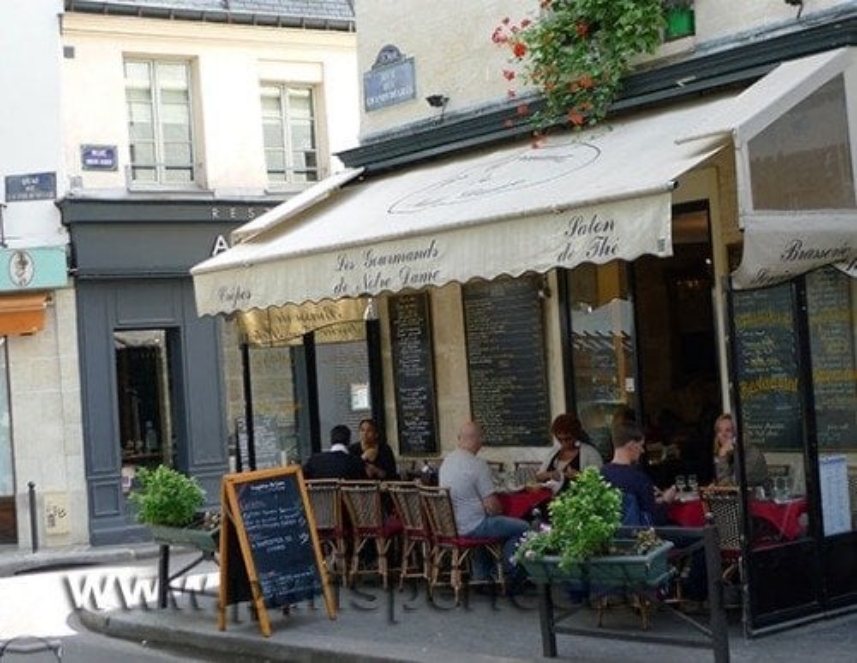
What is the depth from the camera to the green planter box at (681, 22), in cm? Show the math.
Edge pixels: (677, 8), (677, 39)
Physical span across the view ≈ 22.5 cm
Span in pixels = 39 - 8 = 31 px
Focal length ≈ 1560 px
Distance from the camera = focal length · physical span / span in pixels = 1560 · 22.5 / 31 = 1132.3 cm
